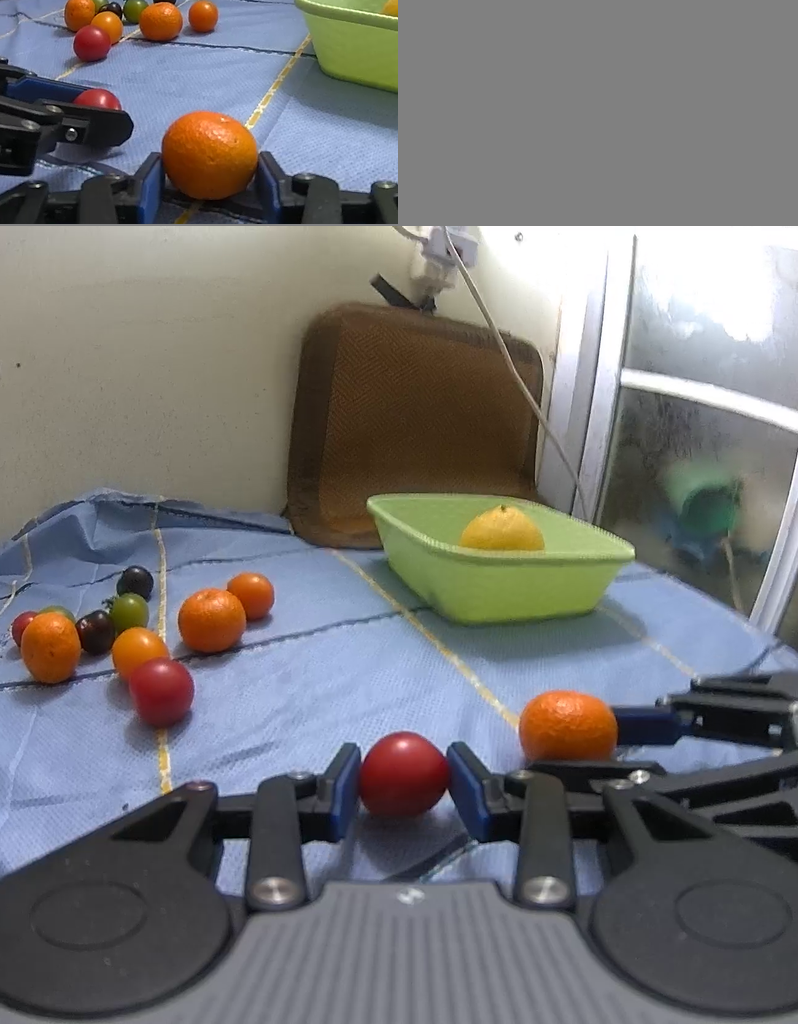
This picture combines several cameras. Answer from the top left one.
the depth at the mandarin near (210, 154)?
4.9in.
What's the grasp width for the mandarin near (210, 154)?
1.4in.
